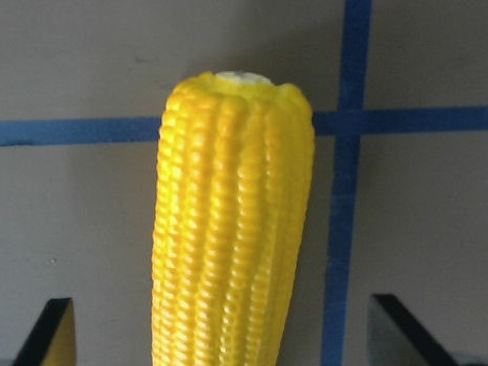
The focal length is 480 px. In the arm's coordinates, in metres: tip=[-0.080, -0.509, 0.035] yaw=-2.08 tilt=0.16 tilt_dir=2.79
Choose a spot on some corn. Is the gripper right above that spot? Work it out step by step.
Corn: at (235, 144)
Spot straight below the gripper: (216, 307)
Offset right in the image ≈ 0.005 m
Offset up in the image ≈ 0.058 m
Image right, in the arm's axes = (cos(yaw), sin(yaw)) = (cos(-2.08), sin(-2.08)) = (-0.487, -0.873)
Image up, in the arm's axes = (-sin(yaw), cos(yaw)) = (0.873, -0.487)
Move = offset right × image right + offset up × image up = 0.005 × (-0.487, -0.873) + 0.058 × (0.873, -0.487) = (0.048, -0.033) m
New position = tip + move = (-0.080, -0.509) + (0.048, -0.033) = (-0.032, -0.542) m
Length of the move = √(0.048² + (-0.033)²) = 0.058 m
Lined up (within 0.02 m)? 0.058 ≥ 0.02, so no
